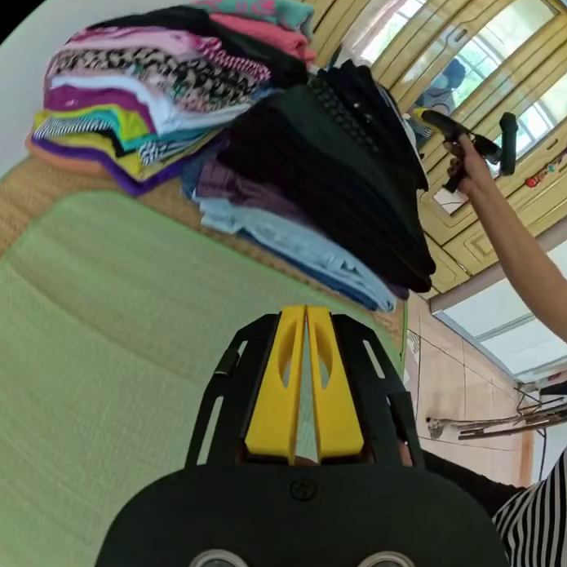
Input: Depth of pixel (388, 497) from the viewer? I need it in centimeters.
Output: Roughly 3.5 cm from the viewpoint.
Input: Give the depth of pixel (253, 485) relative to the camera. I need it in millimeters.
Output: Close to 42 mm.
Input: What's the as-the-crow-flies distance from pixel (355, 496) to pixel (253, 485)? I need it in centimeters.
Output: roughly 2.5 cm
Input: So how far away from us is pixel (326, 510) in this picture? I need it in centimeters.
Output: Depth: 3.5 cm.
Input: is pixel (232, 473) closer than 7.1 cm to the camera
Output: yes
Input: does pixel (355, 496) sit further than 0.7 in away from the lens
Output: yes
